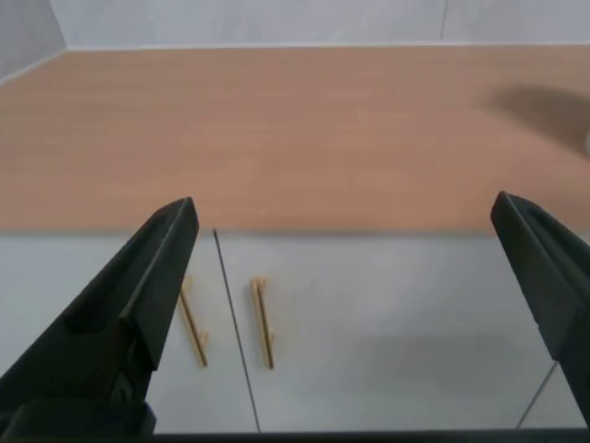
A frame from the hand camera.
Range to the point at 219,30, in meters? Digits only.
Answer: 0.82
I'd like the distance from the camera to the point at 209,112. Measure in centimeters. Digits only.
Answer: 55
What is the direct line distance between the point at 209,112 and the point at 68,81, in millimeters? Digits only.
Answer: 309
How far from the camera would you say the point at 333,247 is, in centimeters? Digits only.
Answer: 38
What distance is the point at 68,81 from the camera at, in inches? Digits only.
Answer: 27
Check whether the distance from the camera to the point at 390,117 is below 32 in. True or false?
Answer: True
